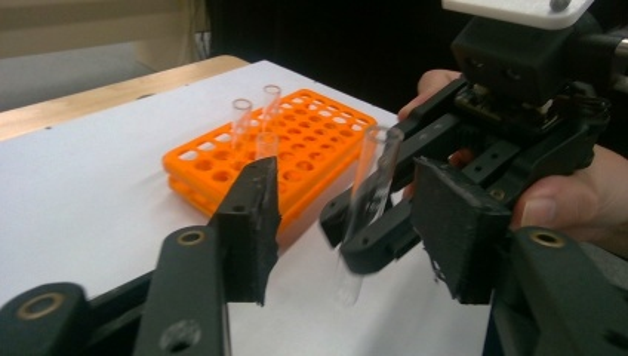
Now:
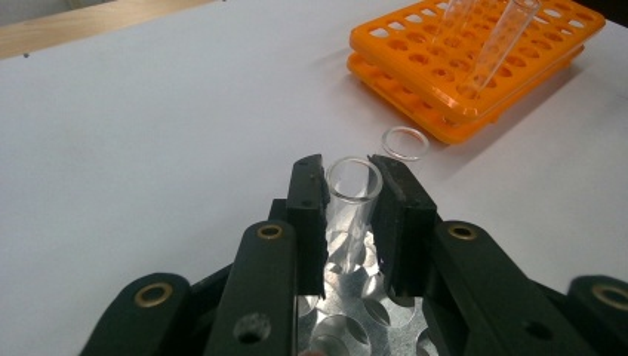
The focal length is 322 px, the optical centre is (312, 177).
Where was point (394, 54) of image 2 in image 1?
[200, 174]
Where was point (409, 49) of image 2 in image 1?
[214, 168]
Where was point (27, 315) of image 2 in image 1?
out of view
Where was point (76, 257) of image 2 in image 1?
out of view
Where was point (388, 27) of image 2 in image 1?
[198, 149]
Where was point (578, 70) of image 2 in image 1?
hidden
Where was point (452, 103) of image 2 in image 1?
hidden
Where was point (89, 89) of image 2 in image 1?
out of view
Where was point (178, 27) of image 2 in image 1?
out of view
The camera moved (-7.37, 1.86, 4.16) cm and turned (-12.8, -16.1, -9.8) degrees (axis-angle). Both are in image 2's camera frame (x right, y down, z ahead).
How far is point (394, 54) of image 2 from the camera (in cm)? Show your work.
Match in image 1: (200, 174)
Lens distortion: small
Corrected for the turn = (200, 174) rotated by (12.8, 16.1, 9.8) degrees = (301, 92)
Disparity in x = 301 - 394 = -93 px
Pixels from centre = 301 - 312 = -11 px
Depth = (focal length * move right - pixels from centre * move ahead) / disparity = (322 * (-7.37) - (-11) * 4.16) / (-93) = (-2373.14 - (-45.76)) / (-93) = -2327.38 / (-93) = 25.0 cm
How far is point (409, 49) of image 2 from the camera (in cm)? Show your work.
Match in image 1: (214, 168)
Lens distortion: small
Corrected for the turn = (214, 168) rotated by (12.8, 16.1, 9.8) degrees = (315, 87)
Disparity in x = 315 - 409 = -94 px
Pixels from centre = 315 - 312 = 3 px
Depth = (focal length * move right - pixels from centre * move ahead) / disparity = (322 * (-7.37) - 3 * 4.16) / (-94) = (-2373.14 - 12.48) / (-94) = -2385.62 / (-94) = 25.4 cm
